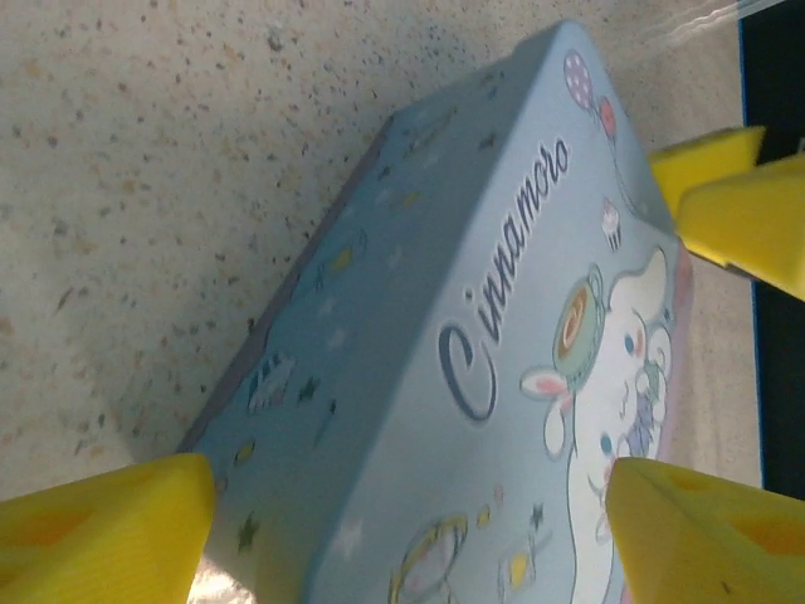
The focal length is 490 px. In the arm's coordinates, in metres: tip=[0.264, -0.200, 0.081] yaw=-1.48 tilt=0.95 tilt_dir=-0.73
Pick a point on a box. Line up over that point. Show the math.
Box: pixel (420, 420)
Going straight down, the gripper lands at: (409, 481)
Error right in the image ≈ -0.002 m
Error up in the image ≈ 0.012 m
Image right, in the arm's axes = (cos(yaw), sin(yaw)) = (cos(-1.48), sin(-1.48)) = (0.091, -0.996)
Image up, in the arm's axes = (-sin(yaw), cos(yaw)) = (0.996, 0.091)
Move = error right * image right + error up * image up = -0.002 * (0.091, -0.996) + 0.012 * (0.996, 0.091) = (0.012, 0.003) m
New position = tip + move = (0.264, -0.200) + (0.012, 0.003) = (0.276, -0.197) m
Distance to move = sqrt(0.012^2 + 0.003^2) = 0.012 m
Lined up before the move (within 0.02 m)? 0.012 < 0.02, so yes
